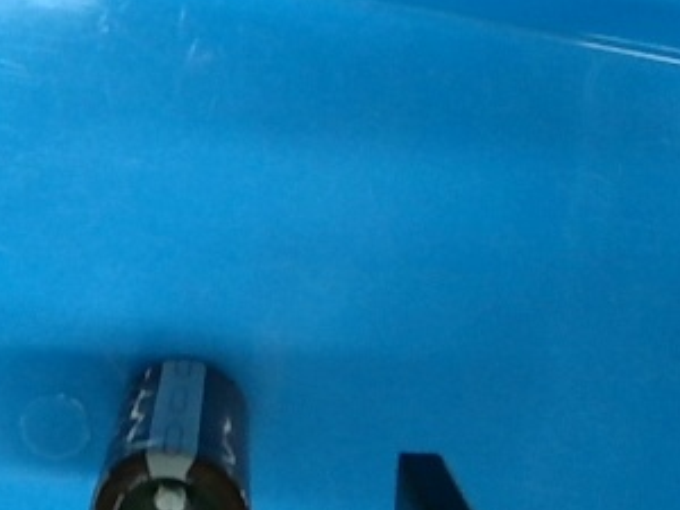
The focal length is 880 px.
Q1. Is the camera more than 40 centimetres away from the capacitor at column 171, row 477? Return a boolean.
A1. false

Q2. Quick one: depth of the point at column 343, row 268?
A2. 19.8 centimetres

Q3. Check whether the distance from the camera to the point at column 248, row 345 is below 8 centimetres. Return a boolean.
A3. false

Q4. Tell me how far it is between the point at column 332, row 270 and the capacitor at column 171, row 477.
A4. 6.0 centimetres

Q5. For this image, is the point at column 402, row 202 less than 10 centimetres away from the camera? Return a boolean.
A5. false

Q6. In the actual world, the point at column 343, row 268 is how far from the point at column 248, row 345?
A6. 2.8 centimetres

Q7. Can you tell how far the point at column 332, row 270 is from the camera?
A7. 19.8 centimetres

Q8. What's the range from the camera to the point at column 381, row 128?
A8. 19.0 centimetres

